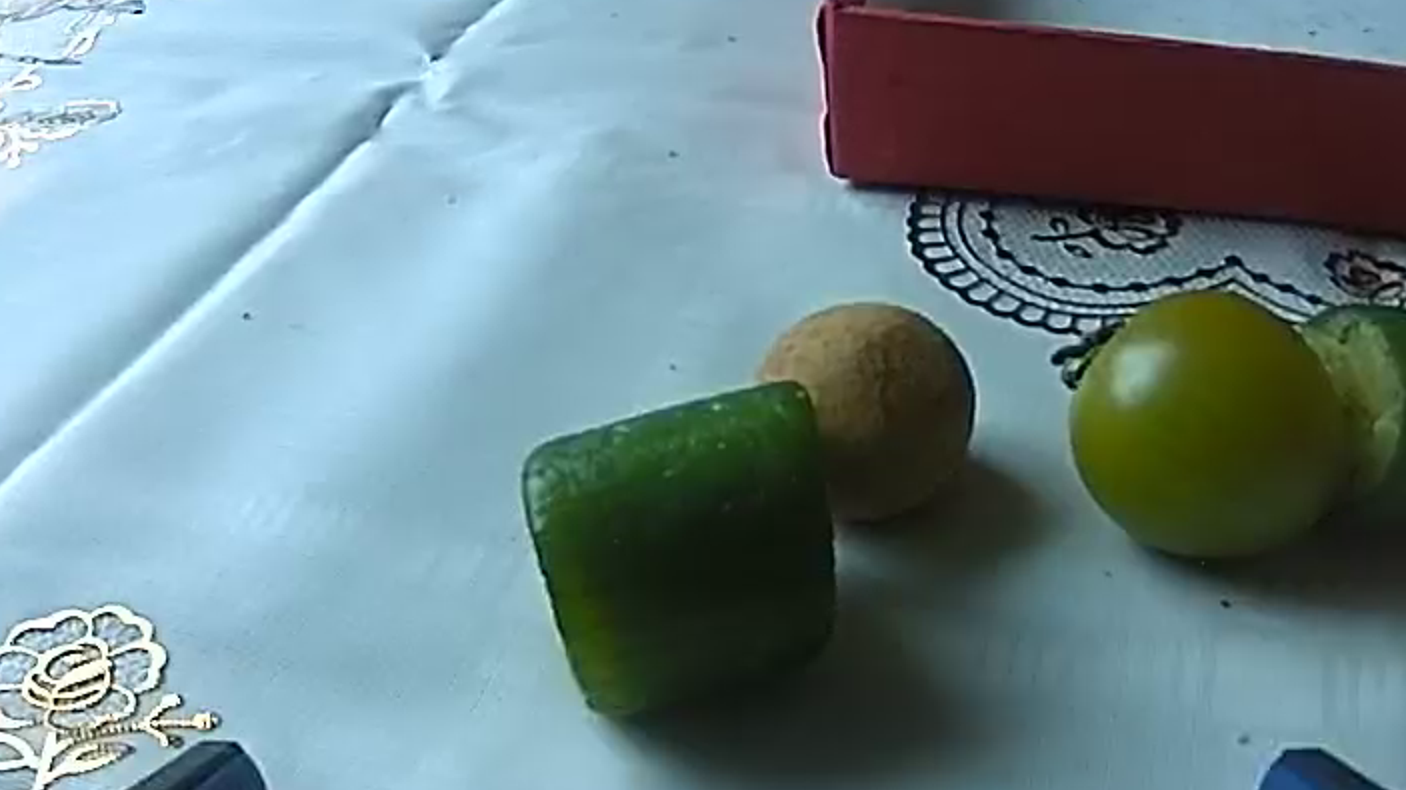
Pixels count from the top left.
From the viewpoint of this photo, the green tomato located at 1211,433 is 17.6 centimeters away.
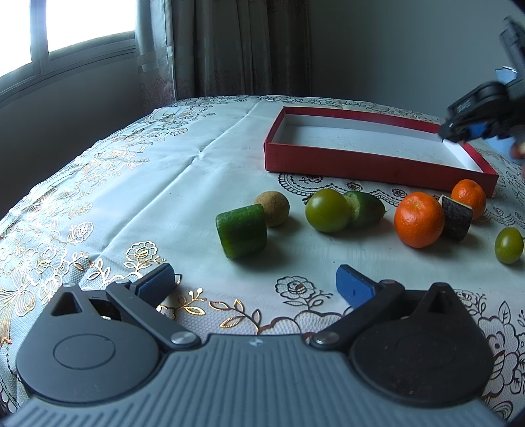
From the viewpoint of this photo, the green tomato located at 327,211 is 17.7 centimeters away.
